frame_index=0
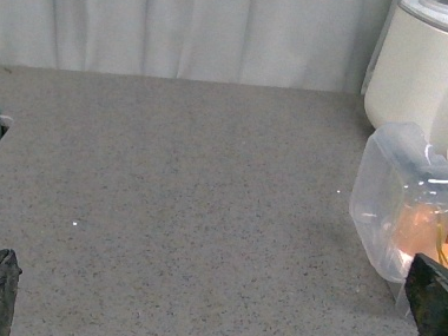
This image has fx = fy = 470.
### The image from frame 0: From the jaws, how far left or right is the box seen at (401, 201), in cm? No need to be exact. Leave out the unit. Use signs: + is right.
16

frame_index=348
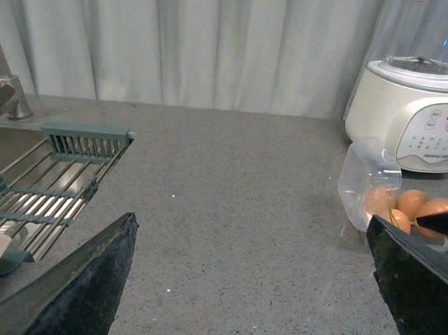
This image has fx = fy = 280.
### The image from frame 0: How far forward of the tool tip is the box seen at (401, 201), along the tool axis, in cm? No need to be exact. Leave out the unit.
20

